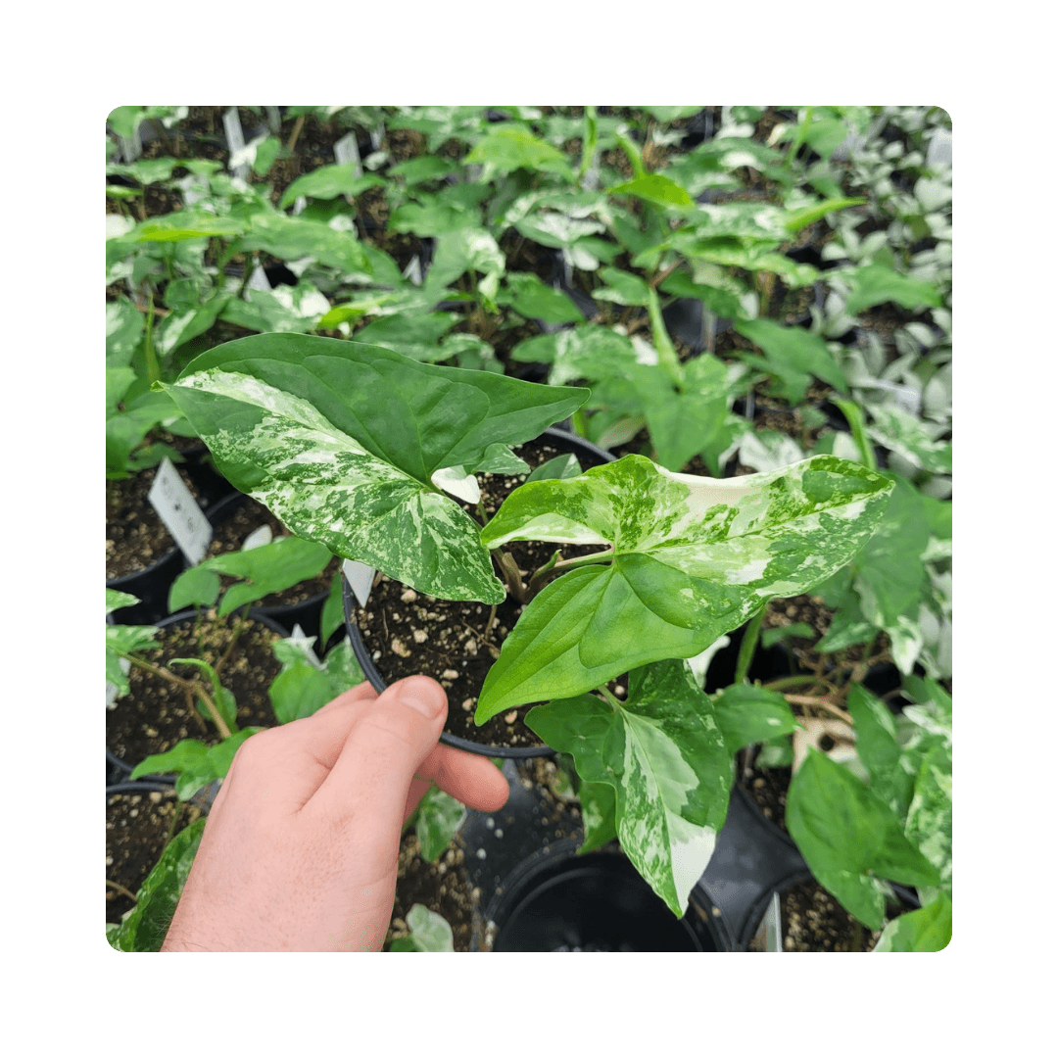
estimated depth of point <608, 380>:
47.7cm.
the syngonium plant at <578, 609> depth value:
26.3cm.
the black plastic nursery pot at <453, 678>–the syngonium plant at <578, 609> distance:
9.8cm.
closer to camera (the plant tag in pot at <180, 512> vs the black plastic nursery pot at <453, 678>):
The black plastic nursery pot.
